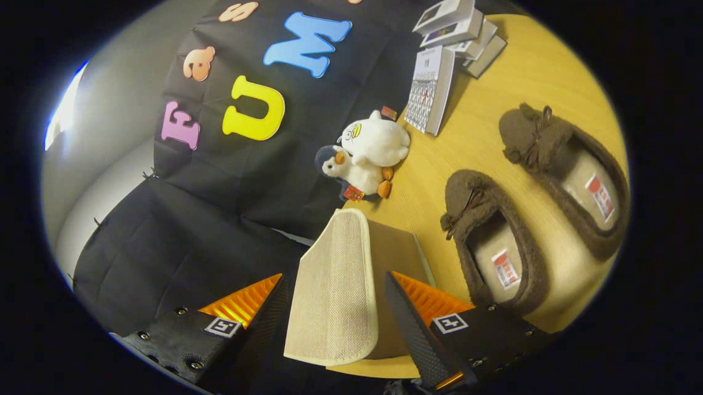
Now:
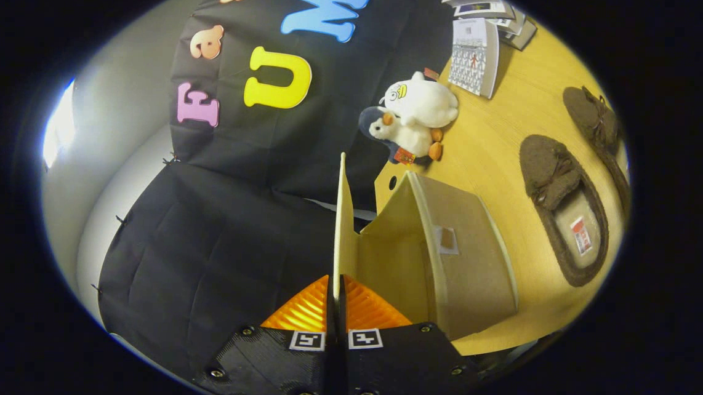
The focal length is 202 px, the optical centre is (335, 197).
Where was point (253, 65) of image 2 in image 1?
[234, 94]
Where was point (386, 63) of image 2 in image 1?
[353, 100]
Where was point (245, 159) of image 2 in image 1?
[218, 184]
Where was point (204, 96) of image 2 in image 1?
[188, 118]
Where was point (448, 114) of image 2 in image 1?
[398, 153]
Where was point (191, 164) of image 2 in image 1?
[167, 182]
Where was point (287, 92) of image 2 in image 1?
[261, 125]
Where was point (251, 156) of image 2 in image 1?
[223, 182]
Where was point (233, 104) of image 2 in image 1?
[212, 130]
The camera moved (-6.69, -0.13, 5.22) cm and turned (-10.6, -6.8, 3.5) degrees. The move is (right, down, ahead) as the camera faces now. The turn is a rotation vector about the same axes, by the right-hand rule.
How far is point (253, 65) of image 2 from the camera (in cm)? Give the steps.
Match in image 1: (234, 94)
Lens distortion: too large to triangulate
Estimated depth ≈ 64.2 cm
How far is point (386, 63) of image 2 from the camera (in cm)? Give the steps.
Match in image 1: (353, 100)
Lens distortion: too large to triangulate
Estimated depth ≈ 59.5 cm
